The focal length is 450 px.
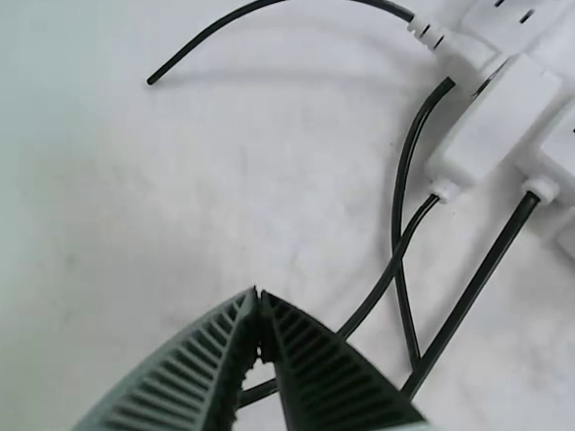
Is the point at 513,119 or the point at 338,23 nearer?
the point at 513,119

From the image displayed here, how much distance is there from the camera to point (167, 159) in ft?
0.570

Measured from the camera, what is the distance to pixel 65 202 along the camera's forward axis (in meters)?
0.175

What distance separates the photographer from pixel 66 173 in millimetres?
177

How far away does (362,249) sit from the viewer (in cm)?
16.0

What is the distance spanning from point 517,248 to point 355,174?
6.0 cm

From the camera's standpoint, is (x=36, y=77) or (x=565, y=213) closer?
(x=565, y=213)

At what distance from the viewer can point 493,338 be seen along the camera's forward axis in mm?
150

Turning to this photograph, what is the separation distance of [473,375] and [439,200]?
0.058m

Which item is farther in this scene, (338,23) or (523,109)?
(338,23)

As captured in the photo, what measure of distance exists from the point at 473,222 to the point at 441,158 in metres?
0.029

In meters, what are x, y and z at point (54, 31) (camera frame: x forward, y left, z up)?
(0.188, 0.099, 0.078)

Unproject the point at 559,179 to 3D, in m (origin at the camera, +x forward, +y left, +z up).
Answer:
(0.144, -0.086, 0.011)

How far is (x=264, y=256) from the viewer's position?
16.4 cm

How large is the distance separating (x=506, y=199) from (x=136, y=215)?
0.135 m

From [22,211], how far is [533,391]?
19.7 centimetres

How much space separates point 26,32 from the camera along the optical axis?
0.190 metres

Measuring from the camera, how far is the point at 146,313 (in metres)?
0.165

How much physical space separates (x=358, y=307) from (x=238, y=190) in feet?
0.201

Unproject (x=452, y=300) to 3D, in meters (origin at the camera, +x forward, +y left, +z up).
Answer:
(0.153, -0.056, -0.029)

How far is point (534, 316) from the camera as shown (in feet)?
0.491
